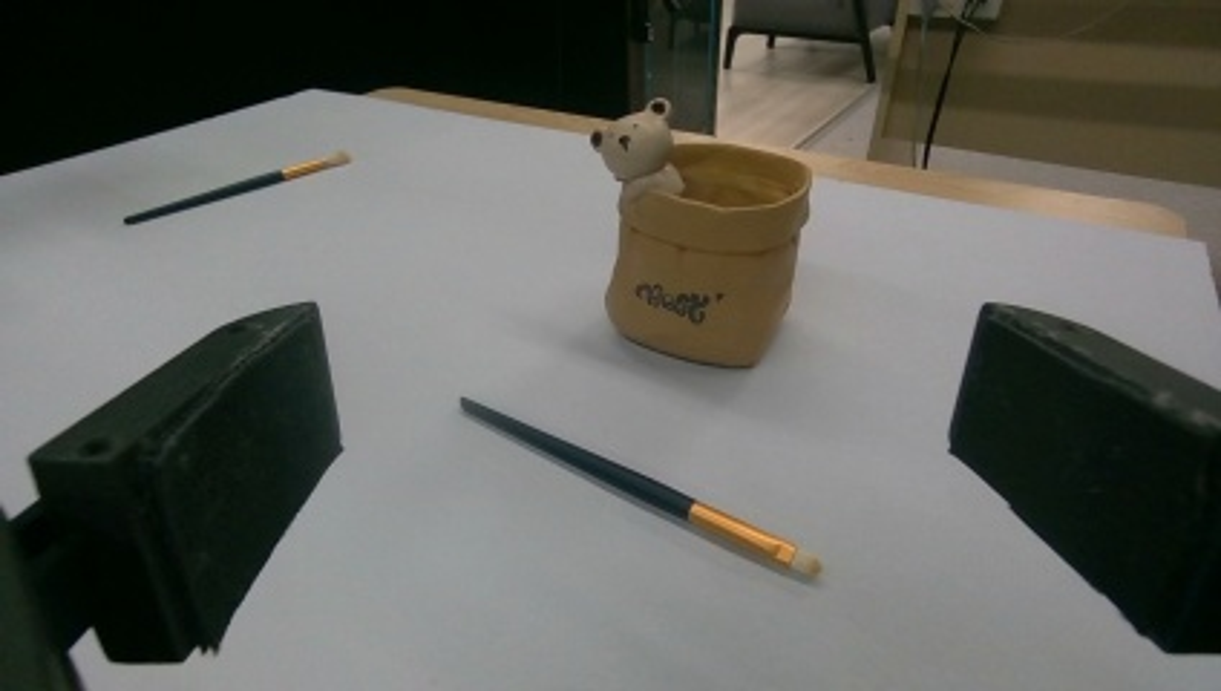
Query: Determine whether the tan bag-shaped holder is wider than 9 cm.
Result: no
